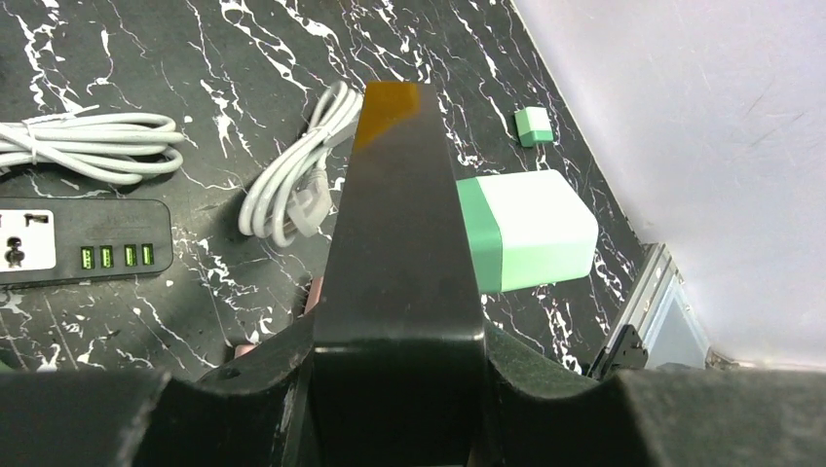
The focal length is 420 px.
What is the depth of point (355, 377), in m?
0.085
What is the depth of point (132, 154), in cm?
27.7
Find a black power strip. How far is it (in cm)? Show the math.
Location: (73, 240)
Opposite edges: (86, 199), (86, 279)
Span in the image = 279 - 199 = 80 px
Physical span ≈ 4.8 cm
Depth = focal length · physical span / span in the image = 420 · 4.8 / 80 = 25.2 cm
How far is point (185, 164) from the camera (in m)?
0.318
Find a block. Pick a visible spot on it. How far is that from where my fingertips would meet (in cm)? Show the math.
Where the fingertips would meet: at (398, 287), depth ≈ 14.9 cm
Block: at (535, 130), depth ≈ 53.3 cm
Forward = object depth - fingertip depth = 53.3 - 14.9 = 38.4 cm
Right of the fingertips ≈ 16.7 cm
Down from the fingertips ≈ -15.3 cm
Distance = √(forward² + right² + down²) = √(38.4² + 16.7² + (-15.3)²) = 44.6 cm
